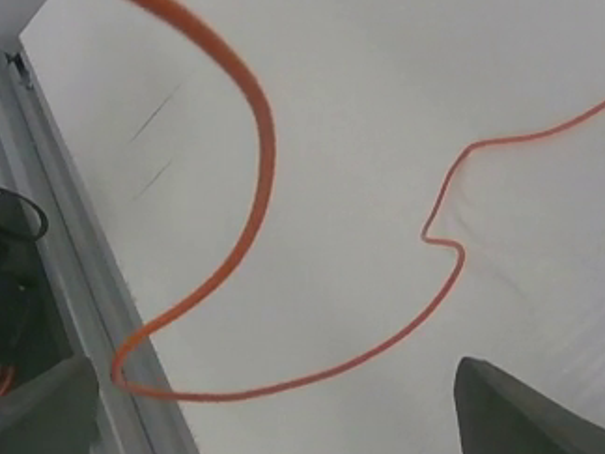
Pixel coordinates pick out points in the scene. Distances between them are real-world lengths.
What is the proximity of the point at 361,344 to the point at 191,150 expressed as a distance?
0.16m

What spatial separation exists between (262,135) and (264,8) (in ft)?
0.30

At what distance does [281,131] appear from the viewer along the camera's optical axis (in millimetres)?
361

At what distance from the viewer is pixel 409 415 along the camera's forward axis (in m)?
0.26

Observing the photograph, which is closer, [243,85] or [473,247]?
[473,247]

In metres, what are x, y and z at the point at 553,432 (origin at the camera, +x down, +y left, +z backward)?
(0.030, -0.036, -0.104)

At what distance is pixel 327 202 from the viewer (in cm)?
32.6

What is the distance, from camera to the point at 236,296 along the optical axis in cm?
33.6

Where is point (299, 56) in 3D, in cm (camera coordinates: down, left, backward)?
(-8.4, 0.2, -37.5)

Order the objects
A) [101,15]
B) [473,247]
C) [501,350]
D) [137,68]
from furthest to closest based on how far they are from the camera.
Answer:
[101,15] → [137,68] → [473,247] → [501,350]

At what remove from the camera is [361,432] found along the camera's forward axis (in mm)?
271

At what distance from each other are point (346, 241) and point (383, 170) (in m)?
0.03

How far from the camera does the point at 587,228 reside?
0.828 feet

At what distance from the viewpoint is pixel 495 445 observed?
125 millimetres

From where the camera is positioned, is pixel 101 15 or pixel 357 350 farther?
pixel 101 15

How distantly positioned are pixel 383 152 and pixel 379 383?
3.98 inches

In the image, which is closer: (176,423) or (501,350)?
(501,350)

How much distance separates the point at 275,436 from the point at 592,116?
0.17 meters

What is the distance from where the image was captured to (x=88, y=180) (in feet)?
1.47

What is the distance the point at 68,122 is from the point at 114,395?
0.21 metres

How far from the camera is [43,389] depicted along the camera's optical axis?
0.12 m

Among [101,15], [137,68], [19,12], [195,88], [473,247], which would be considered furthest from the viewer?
[19,12]

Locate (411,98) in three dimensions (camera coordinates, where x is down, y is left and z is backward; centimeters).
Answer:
(-5.5, -4.7, -32.1)
